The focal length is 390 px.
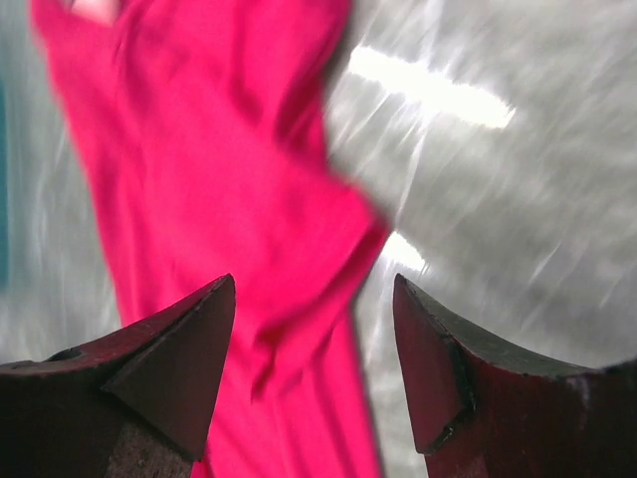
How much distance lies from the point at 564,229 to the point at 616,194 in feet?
0.068

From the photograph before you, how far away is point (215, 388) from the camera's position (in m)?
0.123

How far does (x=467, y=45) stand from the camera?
0.157 metres

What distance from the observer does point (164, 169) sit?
9.81 inches

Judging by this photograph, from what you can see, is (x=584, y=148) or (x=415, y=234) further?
(x=415, y=234)

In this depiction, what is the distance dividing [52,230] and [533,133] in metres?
0.434

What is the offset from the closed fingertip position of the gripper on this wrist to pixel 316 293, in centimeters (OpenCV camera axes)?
(0.0, 1.1, 5.6)

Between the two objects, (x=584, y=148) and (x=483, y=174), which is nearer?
(x=584, y=148)

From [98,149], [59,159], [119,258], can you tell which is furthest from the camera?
[59,159]

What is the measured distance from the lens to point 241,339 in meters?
0.239

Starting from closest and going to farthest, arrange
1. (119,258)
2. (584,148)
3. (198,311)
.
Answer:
(198,311) < (584,148) < (119,258)

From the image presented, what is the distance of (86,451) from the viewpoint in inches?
2.46

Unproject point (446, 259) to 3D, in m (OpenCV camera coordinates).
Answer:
(0.055, 0.010, 0.180)

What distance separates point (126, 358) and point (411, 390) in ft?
0.259

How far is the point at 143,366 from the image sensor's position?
0.076m

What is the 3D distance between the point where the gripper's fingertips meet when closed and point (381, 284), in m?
0.062

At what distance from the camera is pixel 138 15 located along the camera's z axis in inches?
9.22

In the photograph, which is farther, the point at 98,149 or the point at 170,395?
the point at 98,149

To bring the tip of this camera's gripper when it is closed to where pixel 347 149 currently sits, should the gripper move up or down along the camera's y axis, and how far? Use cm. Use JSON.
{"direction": "up", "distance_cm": 6.2}

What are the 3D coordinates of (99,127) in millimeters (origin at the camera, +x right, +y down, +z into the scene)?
(-158, -76, 270)

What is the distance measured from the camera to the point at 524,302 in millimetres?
165

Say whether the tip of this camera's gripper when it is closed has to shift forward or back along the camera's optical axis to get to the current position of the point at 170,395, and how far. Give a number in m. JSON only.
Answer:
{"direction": "back", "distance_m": 0.061}

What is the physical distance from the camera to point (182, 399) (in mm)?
96

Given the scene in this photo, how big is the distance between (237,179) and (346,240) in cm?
7.4

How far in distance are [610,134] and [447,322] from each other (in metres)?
0.100

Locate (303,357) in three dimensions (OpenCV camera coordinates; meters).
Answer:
(-0.013, 0.069, 0.226)

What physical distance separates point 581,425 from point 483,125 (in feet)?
0.456
